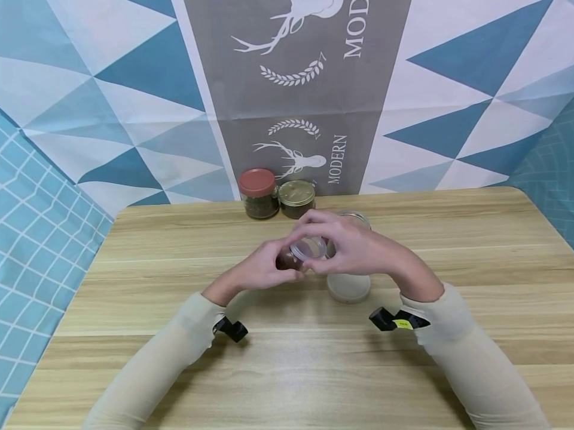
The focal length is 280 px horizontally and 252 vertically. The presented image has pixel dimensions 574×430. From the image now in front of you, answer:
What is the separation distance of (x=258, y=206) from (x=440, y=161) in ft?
1.35

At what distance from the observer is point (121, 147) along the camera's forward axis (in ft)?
1.84

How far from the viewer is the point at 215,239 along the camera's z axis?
0.63m

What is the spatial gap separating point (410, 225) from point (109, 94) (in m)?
0.66

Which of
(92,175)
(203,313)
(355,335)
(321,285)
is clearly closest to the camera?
(203,313)

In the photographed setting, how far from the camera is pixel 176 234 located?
2.119 ft

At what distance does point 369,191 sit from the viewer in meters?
0.70

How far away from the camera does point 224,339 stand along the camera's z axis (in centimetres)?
48.9

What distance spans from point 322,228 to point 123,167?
490 millimetres

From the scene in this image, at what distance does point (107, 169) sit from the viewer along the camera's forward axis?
0.60 meters

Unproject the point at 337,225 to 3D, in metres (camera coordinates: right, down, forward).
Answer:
(0.064, 0.014, 0.353)

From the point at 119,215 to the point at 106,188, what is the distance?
0.304 ft

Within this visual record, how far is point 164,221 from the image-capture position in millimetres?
677

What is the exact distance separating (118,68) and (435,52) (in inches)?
19.43

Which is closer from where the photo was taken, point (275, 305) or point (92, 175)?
point (275, 305)

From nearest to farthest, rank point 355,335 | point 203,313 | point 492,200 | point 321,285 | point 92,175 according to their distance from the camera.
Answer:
1. point 203,313
2. point 355,335
3. point 321,285
4. point 92,175
5. point 492,200

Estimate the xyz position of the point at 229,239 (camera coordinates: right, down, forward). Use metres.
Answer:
(-0.133, 0.062, 0.633)

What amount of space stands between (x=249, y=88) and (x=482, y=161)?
52.3 centimetres

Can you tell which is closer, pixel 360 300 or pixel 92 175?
pixel 360 300

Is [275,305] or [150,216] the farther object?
[150,216]

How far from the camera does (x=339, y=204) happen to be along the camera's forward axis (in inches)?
27.54

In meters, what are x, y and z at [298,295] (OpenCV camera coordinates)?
(0.021, 0.169, 0.524)

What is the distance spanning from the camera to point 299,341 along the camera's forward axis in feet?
1.56
